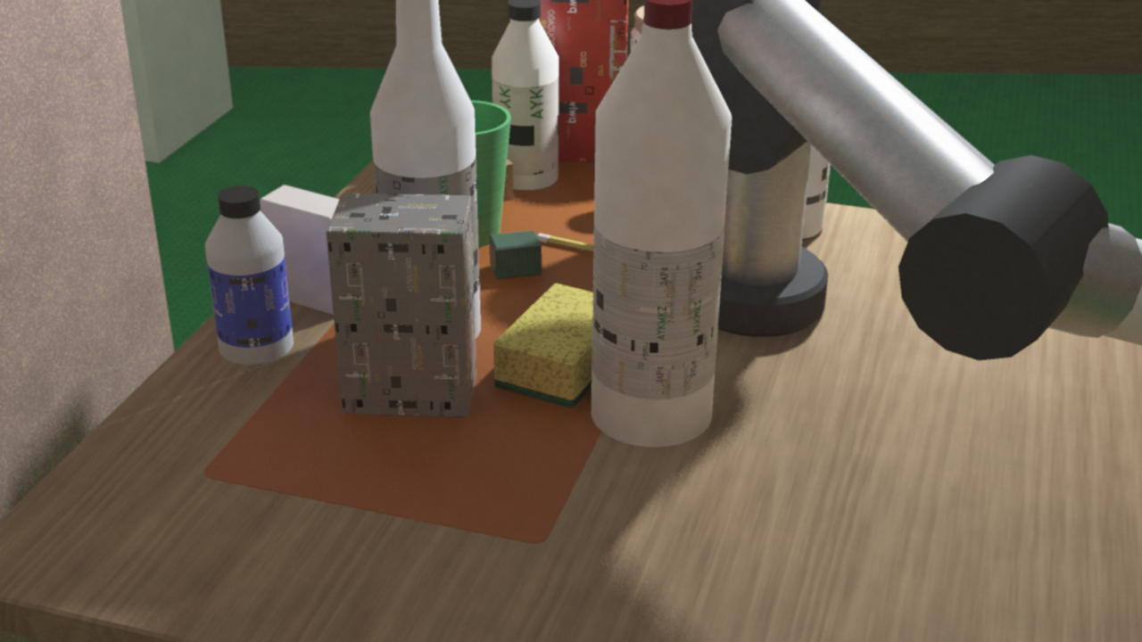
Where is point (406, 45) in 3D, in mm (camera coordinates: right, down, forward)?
(-116, -195, 1034)

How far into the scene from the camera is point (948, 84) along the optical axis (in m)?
4.01

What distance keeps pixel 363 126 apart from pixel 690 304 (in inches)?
112.67

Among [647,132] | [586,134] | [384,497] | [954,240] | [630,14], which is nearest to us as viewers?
[954,240]

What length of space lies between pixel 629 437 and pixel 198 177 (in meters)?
2.63

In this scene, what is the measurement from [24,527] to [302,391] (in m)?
0.22

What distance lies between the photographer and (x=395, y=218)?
100.4 centimetres

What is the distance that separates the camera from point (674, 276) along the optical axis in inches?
37.87

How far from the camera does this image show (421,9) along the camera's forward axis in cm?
102.1

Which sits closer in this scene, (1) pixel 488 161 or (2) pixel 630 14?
(1) pixel 488 161

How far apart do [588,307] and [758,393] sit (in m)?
0.14

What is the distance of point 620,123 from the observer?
0.92 m

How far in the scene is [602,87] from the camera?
4.620 feet

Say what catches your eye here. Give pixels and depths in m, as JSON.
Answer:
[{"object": "box", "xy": [403, 303], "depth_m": 1.014}]

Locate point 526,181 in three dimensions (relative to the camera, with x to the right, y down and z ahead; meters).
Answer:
(-0.042, -0.132, 1.388)

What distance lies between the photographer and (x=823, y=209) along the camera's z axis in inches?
51.29

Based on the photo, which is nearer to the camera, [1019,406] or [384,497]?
[384,497]

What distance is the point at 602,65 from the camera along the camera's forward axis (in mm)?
1397
